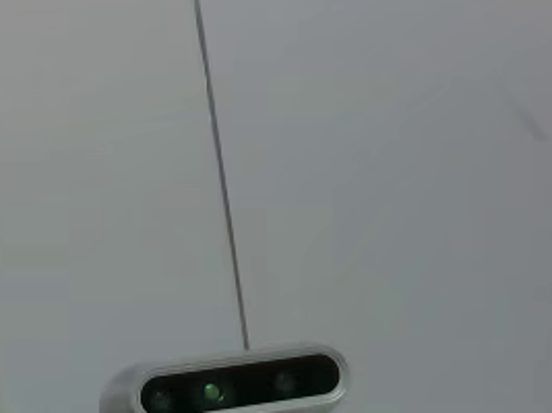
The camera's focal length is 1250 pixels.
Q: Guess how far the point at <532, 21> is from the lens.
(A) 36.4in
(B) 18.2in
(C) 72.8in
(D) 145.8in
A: (A) 36.4in
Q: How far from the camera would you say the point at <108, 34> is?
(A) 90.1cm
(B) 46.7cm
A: (A) 90.1cm
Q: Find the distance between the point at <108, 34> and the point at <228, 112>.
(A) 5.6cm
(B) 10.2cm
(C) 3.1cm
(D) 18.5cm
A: (B) 10.2cm
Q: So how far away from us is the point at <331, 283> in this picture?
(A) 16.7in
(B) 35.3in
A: (B) 35.3in
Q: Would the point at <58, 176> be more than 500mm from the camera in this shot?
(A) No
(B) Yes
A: (B) Yes
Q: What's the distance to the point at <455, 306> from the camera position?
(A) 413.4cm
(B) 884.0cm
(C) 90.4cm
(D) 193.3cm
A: (C) 90.4cm
